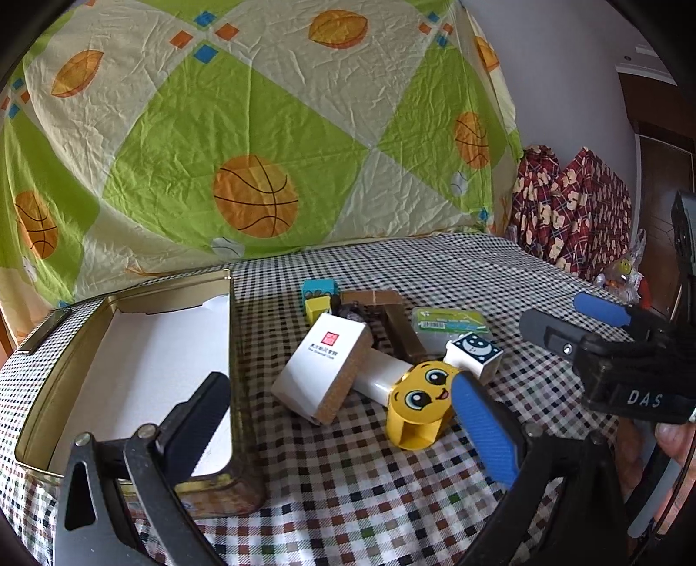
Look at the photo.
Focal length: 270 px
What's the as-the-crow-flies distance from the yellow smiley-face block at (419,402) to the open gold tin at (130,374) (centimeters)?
Around 26.5 cm
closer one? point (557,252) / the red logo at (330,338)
The red logo at (330,338)
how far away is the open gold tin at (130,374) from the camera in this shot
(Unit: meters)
Around 0.198 m
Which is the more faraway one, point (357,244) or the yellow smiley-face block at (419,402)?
Point (357,244)
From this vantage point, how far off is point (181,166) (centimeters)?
Around 35.8 cm
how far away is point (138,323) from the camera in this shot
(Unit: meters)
Around 0.280 m
